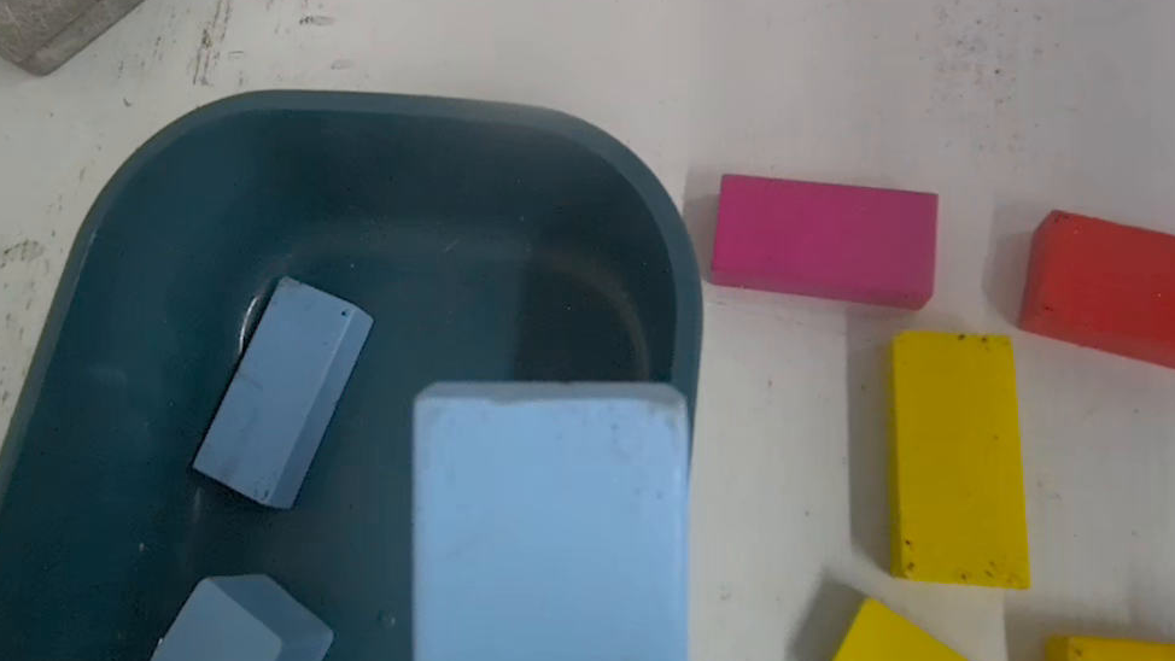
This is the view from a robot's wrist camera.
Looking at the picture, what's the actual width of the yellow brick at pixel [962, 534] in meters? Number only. 0.031
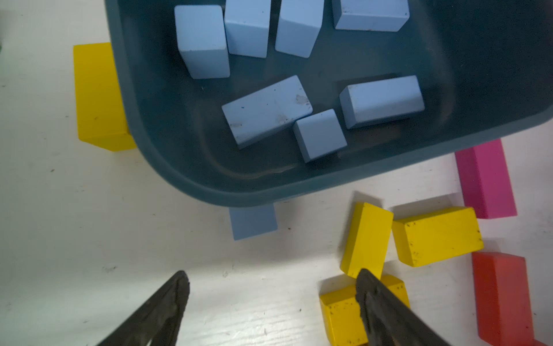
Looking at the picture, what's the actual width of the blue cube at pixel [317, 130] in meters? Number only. 0.033
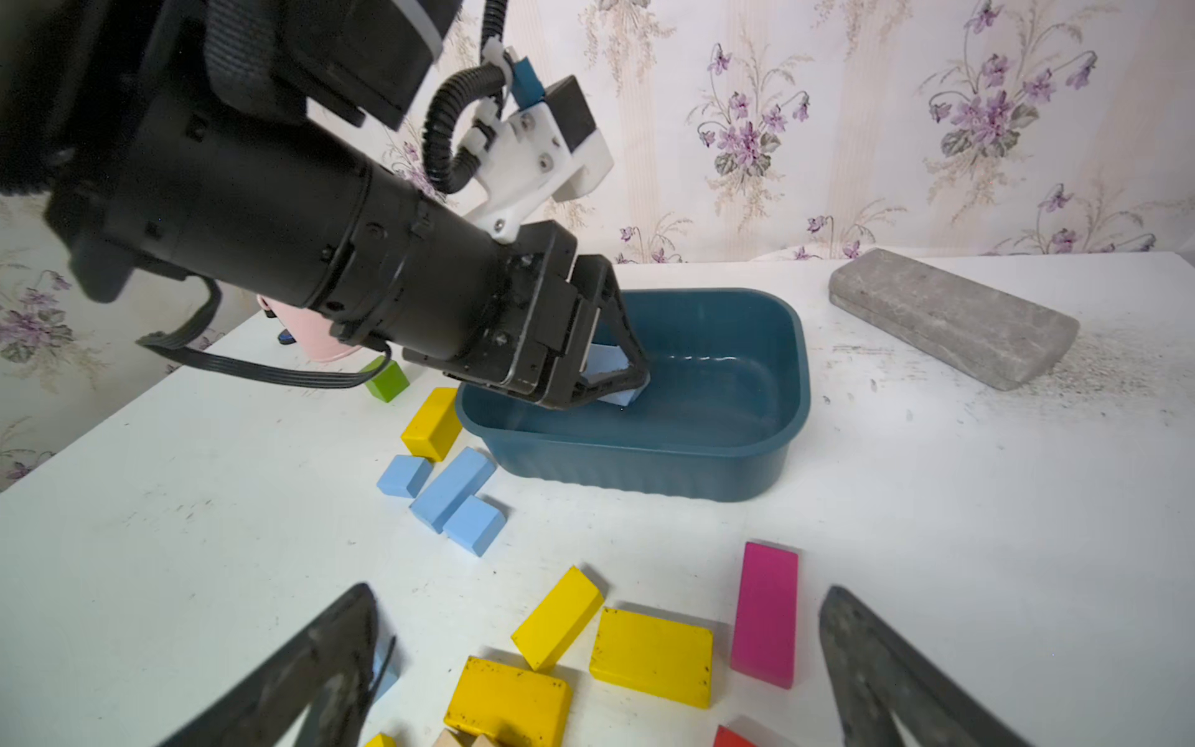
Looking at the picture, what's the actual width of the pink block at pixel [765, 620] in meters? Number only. 0.029
